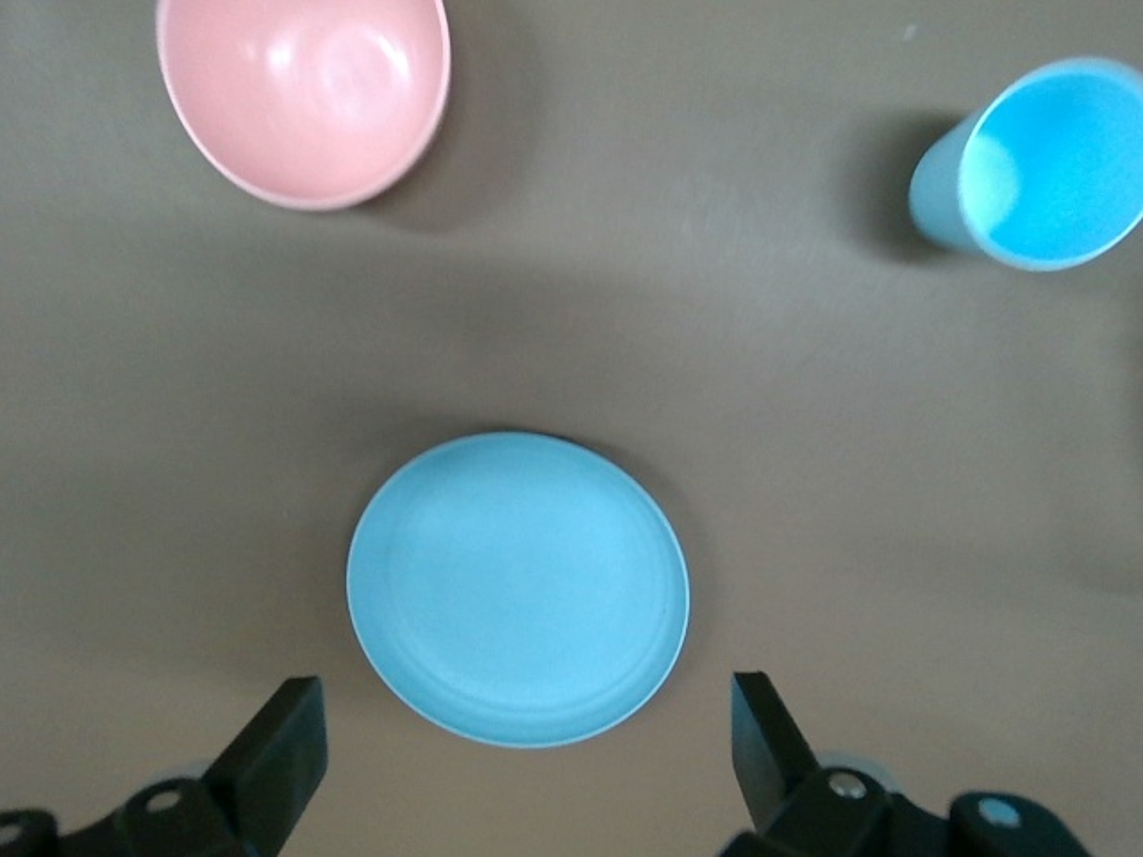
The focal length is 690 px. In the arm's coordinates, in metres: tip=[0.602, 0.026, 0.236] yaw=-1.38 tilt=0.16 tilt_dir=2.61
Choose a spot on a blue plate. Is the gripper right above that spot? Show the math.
Blue plate: at (518, 588)
Going straight down, the gripper lands at: (596, 437)
Gap right in the picture: about -0.049 m
Gap up in the picture: about -0.095 m
Picture right, in the arm's axes = (cos(yaw), sin(yaw)) = (cos(-1.38), sin(-1.38)) = (0.190, -0.982)
Picture up, in the arm's axes = (-sin(yaw), cos(yaw)) = (0.982, 0.190)
Move = gap right * picture right + gap up * picture up = -0.049 * (0.190, -0.982) + (-0.095) * (0.982, 0.190) = (-0.103, 0.030) m
New position = tip + move = (0.602, 0.026) + (-0.103, 0.030) = (0.499, 0.056) m
Distance to move = sqrt((-0.103)^2 + 0.030^2) = 0.107 m
Lined up (within 0.02 m)? 0.107 >= 0.02, so no
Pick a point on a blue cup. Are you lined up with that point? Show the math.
Blue cup: at (1031, 165)
Going straight down, the gripper lands at: (596, 437)
Gap right in the picture: about 0.213 m
Gap up in the picture: about 0.142 m
Picture right, in the arm's axes = (cos(yaw), sin(yaw)) = (cos(-1.38), sin(-1.38)) = (0.190, -0.982)
Picture up, in the arm's axes = (-sin(yaw), cos(yaw)) = (0.982, 0.190)
Move = gap right * picture right + gap up * picture up = 0.213 * (0.190, -0.982) + 0.142 * (0.982, 0.190) = (0.180, -0.182) m
New position = tip + move = (0.602, 0.026) + (0.180, -0.182) = (0.782, -0.156) m
Distance to move = sqrt(0.180^2 + (-0.182)^2) = 0.256 m
Lined up (within 0.02 m)? 0.256 >= 0.02, so no
